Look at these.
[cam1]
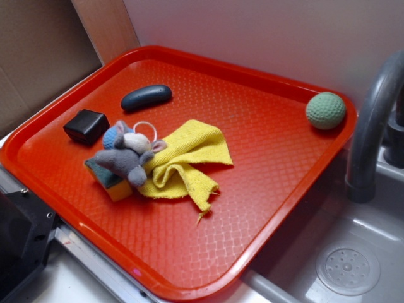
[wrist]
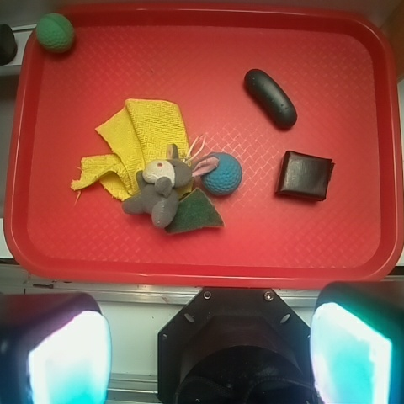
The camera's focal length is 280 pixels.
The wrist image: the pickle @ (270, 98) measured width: 3 centimeters
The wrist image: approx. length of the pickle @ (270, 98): 7 centimeters
